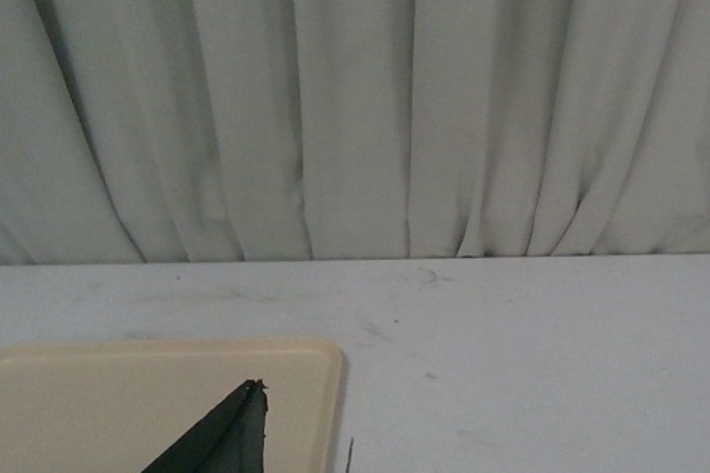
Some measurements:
State whether the plate at (90, 437) appears left or right of the gripper.
A: left
B: right
A
Estimate the camera's range to the plate at (90, 437).
A: 42.6 cm
B: 93.1 cm
C: 203.5 cm
D: 19.5 cm
A
